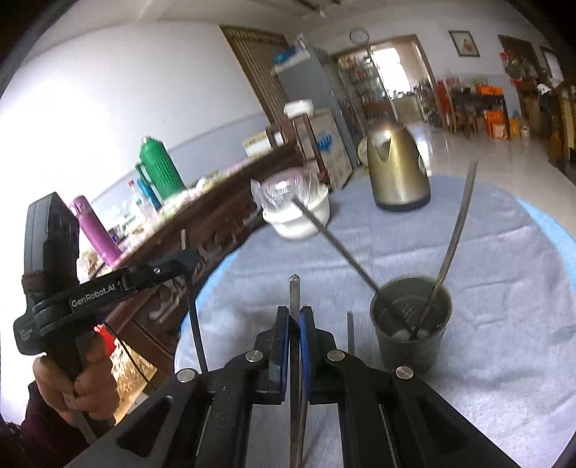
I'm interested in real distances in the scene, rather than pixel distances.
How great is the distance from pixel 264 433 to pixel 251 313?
0.763ft

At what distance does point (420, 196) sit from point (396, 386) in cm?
49.5

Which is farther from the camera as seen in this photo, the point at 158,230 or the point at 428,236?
the point at 158,230

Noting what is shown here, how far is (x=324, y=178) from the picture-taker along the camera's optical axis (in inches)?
59.77

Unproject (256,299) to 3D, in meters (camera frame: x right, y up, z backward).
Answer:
(-0.071, -0.092, -0.440)

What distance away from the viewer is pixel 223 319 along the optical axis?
0.43 m

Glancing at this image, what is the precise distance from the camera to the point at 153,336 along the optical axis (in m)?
0.47

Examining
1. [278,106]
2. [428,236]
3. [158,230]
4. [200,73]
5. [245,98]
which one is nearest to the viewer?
[428,236]

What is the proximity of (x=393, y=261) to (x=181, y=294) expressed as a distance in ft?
1.72

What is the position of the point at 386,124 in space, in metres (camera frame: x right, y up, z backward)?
(0.212, 0.288, -0.397)

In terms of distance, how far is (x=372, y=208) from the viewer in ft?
1.78

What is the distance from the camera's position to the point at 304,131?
147.8 centimetres

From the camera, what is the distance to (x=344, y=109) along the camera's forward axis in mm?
2405

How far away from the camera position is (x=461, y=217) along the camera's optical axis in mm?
151

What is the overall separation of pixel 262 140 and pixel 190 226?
1.40 metres

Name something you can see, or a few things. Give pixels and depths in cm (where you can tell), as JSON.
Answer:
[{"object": "metal handle", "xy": [453, 237], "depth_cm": 16.1}, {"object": "silvery utensil", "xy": [294, 292], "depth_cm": 13.3}, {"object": "dark stick", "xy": [334, 245]}, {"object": "dark holder cup", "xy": [410, 324], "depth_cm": 21.4}]

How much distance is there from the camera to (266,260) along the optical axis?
546 millimetres

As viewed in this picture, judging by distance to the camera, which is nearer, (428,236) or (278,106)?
(428,236)
